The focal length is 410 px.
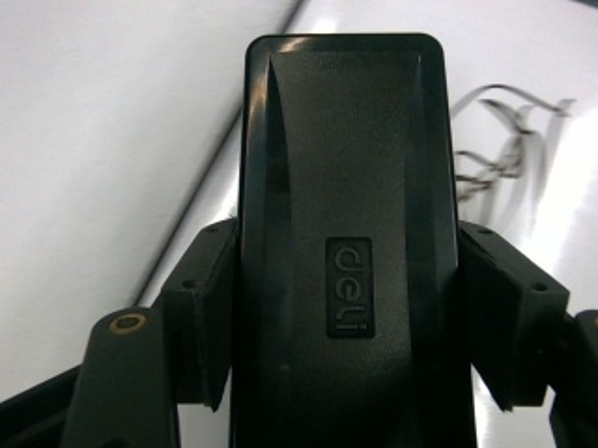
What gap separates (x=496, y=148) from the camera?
12.2 cm

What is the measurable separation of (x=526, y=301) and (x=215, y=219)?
90 mm

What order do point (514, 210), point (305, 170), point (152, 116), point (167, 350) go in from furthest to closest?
point (152, 116), point (514, 210), point (305, 170), point (167, 350)

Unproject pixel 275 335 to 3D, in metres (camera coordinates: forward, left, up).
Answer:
(0.077, 0.004, -0.021)

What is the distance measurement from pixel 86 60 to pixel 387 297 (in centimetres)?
13.7

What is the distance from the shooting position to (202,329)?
6.6 cm

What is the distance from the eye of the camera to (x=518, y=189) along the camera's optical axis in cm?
11.9

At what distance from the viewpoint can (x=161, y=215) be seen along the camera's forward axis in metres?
0.132

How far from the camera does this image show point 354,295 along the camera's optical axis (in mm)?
78

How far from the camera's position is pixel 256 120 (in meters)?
0.087

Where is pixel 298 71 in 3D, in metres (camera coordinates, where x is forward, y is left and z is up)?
(0.088, 0.000, 0.033)

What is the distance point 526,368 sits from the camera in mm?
65

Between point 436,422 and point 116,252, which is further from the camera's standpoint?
point 116,252

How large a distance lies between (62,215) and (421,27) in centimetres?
13.4

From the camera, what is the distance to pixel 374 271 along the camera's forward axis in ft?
0.259

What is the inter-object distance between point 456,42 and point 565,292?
0.100 meters

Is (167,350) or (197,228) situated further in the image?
(197,228)

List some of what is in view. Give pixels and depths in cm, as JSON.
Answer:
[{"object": "black eraser", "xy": [346, 232], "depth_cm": 8.1}]
